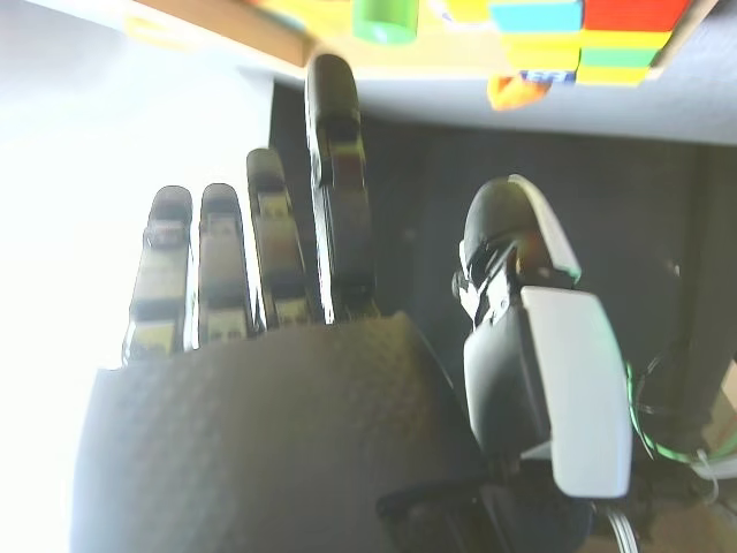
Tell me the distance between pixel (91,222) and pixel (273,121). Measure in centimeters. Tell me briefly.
The estimated distance from pixel (273,121) to pixel (91,222) is 24.3 cm.

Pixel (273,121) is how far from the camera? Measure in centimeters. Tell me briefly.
From where the picture was taken, pixel (273,121) is about 46.7 cm away.

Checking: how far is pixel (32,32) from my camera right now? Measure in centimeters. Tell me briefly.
The range from the camera to pixel (32,32) is 28.1 cm.

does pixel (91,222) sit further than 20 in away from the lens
No

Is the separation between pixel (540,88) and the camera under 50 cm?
Yes

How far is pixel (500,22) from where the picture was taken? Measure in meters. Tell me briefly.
In this image, the depth of pixel (500,22) is roughly 0.128 m.

